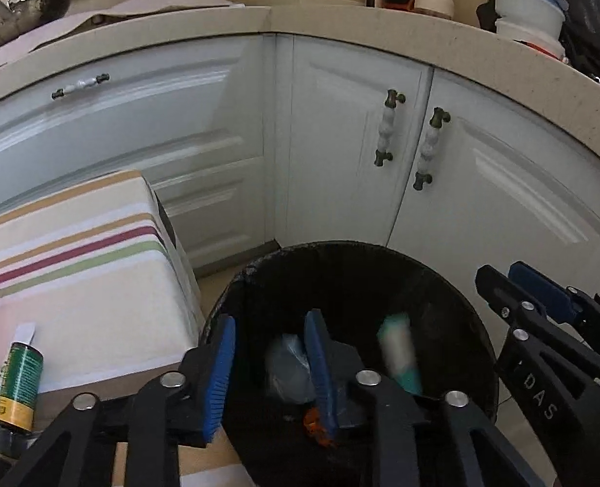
How far from the camera would you say the surface at 327,92 is?
Approximately 49.2 cm.
How far from the camera would you say the surface at 520,317 is?
Approximately 10.4 cm.
How far from the camera would you say the surface at 142,379 is?
Approximately 12.9 cm.
